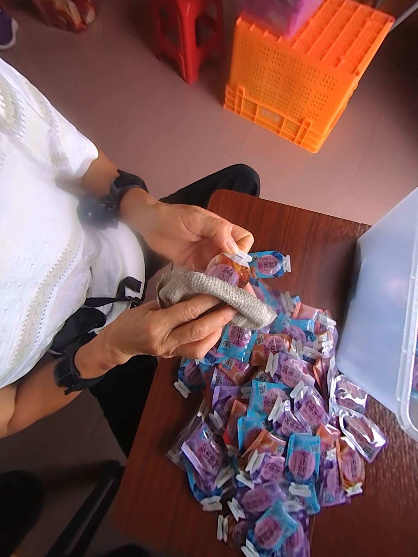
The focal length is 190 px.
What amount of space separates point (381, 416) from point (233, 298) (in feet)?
1.08

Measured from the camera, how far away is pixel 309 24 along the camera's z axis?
762 mm

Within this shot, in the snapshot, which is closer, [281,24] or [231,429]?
[231,429]

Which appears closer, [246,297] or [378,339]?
[246,297]

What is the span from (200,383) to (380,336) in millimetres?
281

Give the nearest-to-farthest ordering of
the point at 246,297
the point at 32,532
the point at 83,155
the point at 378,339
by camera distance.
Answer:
the point at 246,297
the point at 83,155
the point at 378,339
the point at 32,532

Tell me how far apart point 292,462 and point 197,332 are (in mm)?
246

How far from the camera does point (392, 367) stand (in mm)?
266

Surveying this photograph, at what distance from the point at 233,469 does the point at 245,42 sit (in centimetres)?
134.3

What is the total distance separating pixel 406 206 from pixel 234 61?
1069mm

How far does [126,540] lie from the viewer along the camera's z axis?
68.5cm

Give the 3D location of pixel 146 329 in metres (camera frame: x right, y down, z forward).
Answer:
(-0.064, 0.052, 0.195)

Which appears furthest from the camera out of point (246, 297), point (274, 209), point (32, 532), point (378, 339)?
point (32, 532)

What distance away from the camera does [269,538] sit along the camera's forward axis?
0.26 meters

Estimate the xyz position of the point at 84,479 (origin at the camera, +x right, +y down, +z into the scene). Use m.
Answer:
(-0.455, 0.736, 0.704)

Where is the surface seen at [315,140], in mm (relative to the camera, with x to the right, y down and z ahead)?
(515, -671, 932)

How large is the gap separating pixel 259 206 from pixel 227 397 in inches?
13.28

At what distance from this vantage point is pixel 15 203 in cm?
16.3

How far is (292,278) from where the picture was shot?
344 millimetres

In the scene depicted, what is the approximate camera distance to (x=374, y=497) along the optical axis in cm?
28.0

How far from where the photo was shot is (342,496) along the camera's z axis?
0.902ft

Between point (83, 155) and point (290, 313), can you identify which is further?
point (290, 313)

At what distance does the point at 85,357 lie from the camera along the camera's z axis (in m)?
0.24
